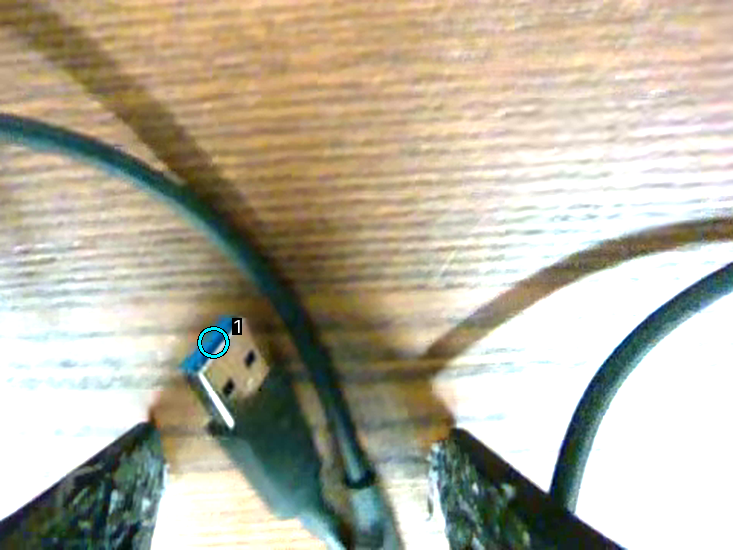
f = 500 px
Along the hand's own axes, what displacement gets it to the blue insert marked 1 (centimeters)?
left by 1.5, up by 2.5, back by 0.1
